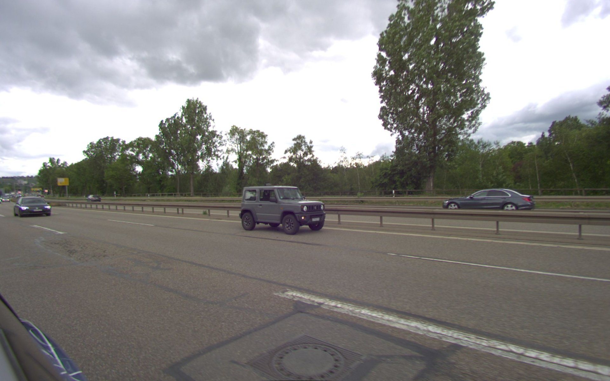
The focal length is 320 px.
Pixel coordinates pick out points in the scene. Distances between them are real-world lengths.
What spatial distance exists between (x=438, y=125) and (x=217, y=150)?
1740 inches

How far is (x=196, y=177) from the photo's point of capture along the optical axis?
7557cm

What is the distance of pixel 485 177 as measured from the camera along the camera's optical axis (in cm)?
3532

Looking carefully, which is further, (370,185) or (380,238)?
(370,185)

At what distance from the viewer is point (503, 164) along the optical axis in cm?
3416

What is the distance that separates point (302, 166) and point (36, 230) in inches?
1458

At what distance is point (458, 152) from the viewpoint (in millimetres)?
31677

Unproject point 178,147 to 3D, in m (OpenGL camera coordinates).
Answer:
(-23.18, 7.72, -60.07)

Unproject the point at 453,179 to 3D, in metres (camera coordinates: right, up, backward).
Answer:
(18.46, 1.12, -38.16)

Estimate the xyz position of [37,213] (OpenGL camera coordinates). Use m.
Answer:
(-19.87, -1.77, -23.92)

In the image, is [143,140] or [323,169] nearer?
[323,169]

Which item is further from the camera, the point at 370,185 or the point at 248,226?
the point at 370,185

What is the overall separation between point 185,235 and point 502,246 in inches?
376

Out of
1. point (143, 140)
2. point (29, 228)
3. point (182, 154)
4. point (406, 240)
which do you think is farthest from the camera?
point (143, 140)

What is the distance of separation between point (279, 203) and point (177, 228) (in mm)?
4828

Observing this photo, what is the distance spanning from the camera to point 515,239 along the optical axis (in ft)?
29.7

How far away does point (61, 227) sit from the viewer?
1470 centimetres

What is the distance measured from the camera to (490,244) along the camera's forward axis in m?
8.21

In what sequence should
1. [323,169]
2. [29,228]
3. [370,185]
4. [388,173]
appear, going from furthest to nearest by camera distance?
[323,169] > [370,185] > [388,173] > [29,228]

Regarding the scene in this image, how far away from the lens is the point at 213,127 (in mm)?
67135

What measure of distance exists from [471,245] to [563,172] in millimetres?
30403

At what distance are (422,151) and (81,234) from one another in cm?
2840

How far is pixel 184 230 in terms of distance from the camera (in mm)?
12412
